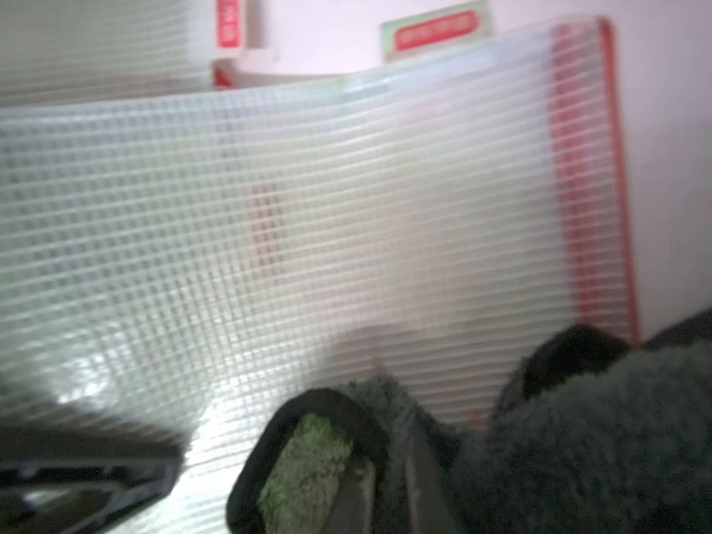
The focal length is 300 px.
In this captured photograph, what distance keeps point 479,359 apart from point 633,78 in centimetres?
8.6

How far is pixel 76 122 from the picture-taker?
0.101 m

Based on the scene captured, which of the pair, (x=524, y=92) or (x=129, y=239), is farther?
(x=129, y=239)

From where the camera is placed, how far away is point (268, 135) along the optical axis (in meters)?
0.093

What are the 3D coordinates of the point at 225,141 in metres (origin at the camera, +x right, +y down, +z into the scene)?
(-0.039, -0.036, 0.095)

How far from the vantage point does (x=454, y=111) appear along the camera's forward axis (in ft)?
0.280

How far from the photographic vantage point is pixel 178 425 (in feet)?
0.349

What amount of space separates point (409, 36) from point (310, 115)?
0.117ft

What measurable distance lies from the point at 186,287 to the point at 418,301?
7.4 cm

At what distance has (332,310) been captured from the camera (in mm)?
97

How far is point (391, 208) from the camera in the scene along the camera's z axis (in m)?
0.090

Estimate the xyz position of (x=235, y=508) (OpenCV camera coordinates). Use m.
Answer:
(-0.037, 0.070, 0.098)

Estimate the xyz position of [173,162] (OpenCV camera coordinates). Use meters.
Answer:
(-0.056, -0.030, 0.098)

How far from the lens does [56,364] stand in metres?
0.109

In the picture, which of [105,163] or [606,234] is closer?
[606,234]

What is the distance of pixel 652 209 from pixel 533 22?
0.059 meters

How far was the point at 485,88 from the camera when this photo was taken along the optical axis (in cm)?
8.3

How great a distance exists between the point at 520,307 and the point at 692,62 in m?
0.075

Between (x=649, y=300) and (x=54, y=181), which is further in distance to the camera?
(x=54, y=181)

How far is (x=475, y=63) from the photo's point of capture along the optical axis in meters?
0.083

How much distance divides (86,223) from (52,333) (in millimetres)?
37
